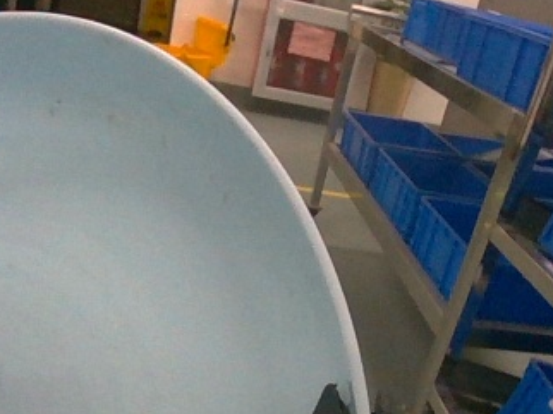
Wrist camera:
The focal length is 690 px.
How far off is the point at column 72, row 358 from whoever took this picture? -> 0.127 metres
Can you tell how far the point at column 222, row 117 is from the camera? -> 0.110 metres
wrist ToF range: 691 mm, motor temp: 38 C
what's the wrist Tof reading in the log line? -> The wrist ToF range reads 691 mm.
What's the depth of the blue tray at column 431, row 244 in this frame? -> 1.855 metres
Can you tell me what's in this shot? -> A large pale round dish fills the left side up close, with a metal rack of blue bins on the right and a grey floor, a white-framed red cabinet and something yellow in the background.
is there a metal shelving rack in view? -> Yes, there's a metal shelving rack on the right side.
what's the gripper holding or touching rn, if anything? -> It seems to be holding or touching a large, pale blue round dish at its rim.
